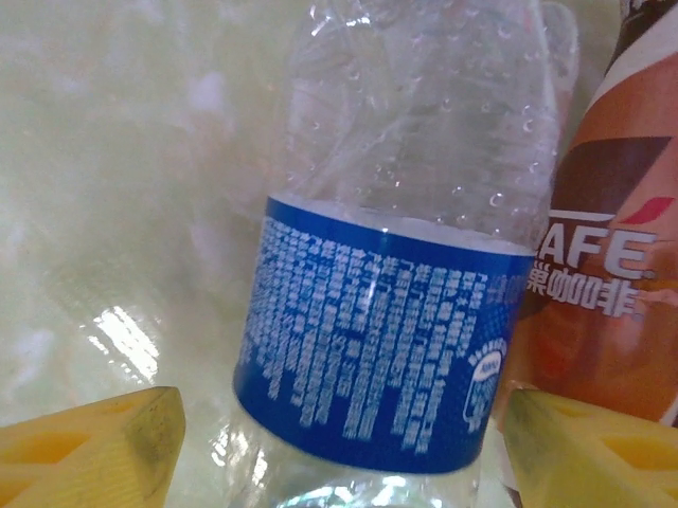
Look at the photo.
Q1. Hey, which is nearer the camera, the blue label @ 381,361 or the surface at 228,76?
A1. the blue label @ 381,361

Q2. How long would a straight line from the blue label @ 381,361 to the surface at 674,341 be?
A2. approximately 0.054 m

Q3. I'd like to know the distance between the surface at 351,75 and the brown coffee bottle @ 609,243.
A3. approximately 0.075 m

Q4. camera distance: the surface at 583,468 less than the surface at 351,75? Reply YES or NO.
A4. YES

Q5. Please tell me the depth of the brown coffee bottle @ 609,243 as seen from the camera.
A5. approximately 0.082 m

